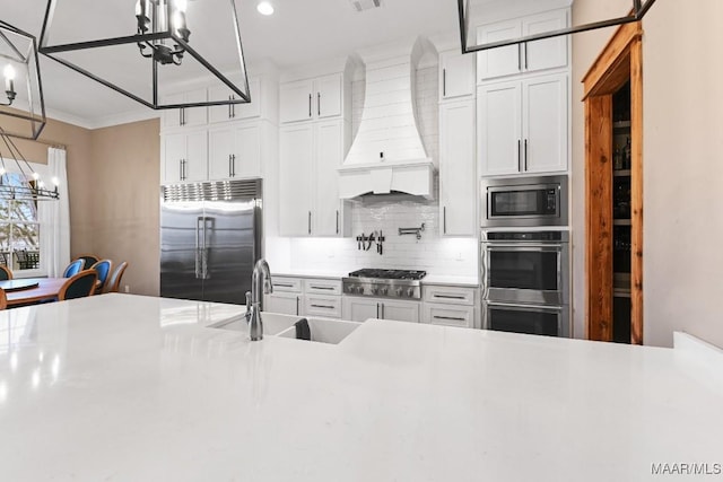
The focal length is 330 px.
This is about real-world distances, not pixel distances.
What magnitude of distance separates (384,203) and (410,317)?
1334mm

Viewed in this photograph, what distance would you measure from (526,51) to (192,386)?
10.8 feet

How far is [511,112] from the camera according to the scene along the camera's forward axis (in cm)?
282

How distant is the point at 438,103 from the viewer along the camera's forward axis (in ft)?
10.7

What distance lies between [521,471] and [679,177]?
1.27m

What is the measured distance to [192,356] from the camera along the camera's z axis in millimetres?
1106

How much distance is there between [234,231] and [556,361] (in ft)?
11.1

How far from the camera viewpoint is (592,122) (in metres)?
2.26

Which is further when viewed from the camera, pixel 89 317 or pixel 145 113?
pixel 145 113

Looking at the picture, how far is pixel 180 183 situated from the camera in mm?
4062

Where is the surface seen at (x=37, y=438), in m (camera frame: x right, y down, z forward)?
(-0.65, 0.40, 0.67)

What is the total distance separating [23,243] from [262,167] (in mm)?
3940

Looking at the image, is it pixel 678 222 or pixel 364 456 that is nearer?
pixel 364 456

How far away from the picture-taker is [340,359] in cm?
106

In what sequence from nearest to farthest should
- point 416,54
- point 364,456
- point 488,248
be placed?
point 364,456 < point 488,248 < point 416,54

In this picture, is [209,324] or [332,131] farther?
[332,131]

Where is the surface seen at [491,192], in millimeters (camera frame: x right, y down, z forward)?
(1127, -420, 2865)

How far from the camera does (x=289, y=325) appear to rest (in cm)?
185

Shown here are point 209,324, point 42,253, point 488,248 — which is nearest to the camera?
point 209,324

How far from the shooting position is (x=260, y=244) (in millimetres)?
3631

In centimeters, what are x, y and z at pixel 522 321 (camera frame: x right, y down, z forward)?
(133, 66, 273)

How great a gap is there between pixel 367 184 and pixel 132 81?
3.30 metres

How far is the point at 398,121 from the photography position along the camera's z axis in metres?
3.40
